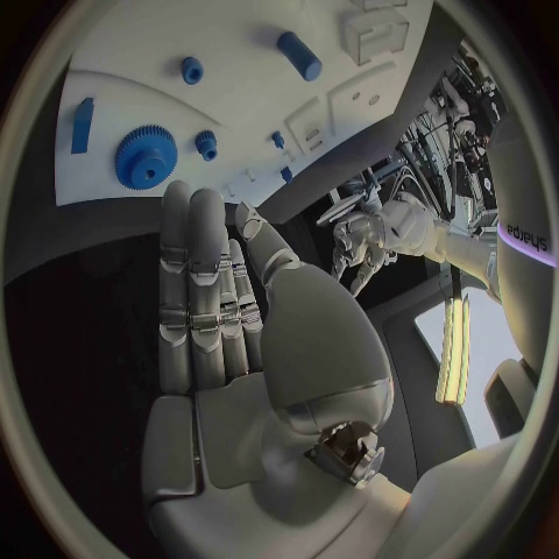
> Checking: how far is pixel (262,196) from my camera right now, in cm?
35.9cm
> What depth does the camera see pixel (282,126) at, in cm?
17.7cm
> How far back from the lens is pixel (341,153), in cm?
33.0cm
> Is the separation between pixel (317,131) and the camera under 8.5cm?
no
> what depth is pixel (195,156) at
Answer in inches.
5.8in
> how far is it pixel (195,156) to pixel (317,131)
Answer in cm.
18.6cm
